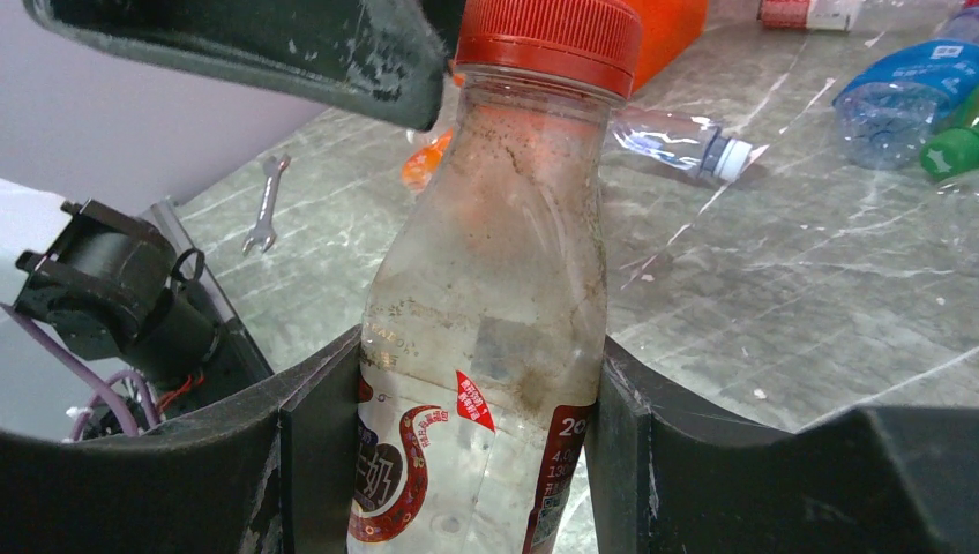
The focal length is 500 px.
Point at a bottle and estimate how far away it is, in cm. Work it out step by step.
Position in the image: (484, 328)
Edge pixels: (381, 264), (605, 291)
Size in pixels = sqrt((605 - 381)**2 + (291 - 264)**2) = 226 px
True size ~ 5.3 cm
Depth = focal length * true size / size in pixels = 500 * 5.3 / 226 = 11.7 cm
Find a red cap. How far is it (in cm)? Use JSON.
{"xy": [569, 39], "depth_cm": 9.6}
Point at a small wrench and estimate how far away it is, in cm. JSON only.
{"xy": [263, 233], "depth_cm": 53.1}
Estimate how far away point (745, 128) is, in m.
0.451
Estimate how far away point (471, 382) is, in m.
0.108
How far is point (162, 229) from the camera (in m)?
0.584
